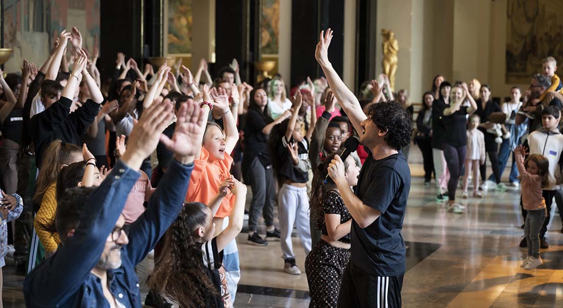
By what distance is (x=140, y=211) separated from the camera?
480 cm

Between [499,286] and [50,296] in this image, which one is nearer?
[50,296]

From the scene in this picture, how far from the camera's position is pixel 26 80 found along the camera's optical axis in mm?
7383

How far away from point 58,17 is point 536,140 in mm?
8069

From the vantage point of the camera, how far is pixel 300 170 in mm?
6676

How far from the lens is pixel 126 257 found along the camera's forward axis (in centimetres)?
240

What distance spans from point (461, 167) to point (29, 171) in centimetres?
692

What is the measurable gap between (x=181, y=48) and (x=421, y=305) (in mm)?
18030

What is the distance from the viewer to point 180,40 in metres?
22.5

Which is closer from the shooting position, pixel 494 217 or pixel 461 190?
pixel 494 217

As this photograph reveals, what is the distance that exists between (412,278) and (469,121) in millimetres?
6365

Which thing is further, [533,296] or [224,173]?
[533,296]

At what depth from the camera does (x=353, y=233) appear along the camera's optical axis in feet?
12.3

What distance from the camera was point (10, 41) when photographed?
10.6 m

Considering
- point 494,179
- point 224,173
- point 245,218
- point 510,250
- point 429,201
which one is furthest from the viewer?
point 494,179

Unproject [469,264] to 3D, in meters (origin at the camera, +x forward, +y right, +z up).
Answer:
(7.25, 1.94, -1.13)

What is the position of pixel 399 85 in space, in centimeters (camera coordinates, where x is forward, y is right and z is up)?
(2403, 403, 232)

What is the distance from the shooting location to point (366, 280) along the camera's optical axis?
3641mm

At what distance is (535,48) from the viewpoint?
26062 millimetres

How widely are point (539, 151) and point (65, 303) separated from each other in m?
6.87

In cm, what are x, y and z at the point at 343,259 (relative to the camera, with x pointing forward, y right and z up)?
(452, 40, -68)

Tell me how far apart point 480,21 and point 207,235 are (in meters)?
24.8

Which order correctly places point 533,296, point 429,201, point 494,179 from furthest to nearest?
point 494,179 > point 429,201 > point 533,296
